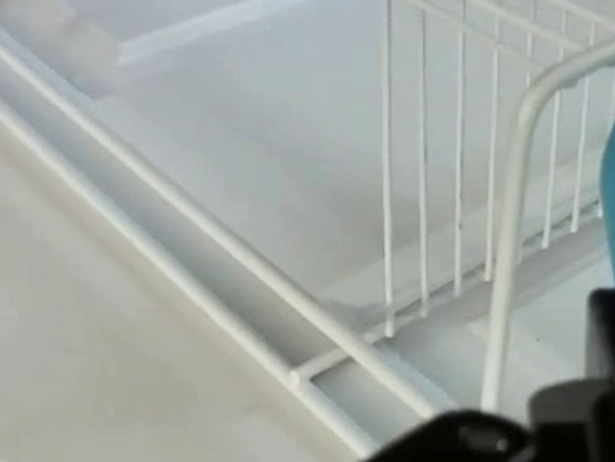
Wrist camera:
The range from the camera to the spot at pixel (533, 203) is 39.2 cm.
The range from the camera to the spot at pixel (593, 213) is 38.7 cm.
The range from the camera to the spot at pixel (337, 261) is 36.7 cm.
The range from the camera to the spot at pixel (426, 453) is 11.6 cm.
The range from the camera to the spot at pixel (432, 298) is 35.2 cm.
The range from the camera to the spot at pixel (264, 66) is 47.8 cm.
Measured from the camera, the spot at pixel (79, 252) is 37.6 cm away.
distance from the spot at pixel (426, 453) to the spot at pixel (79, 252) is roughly 27.5 cm
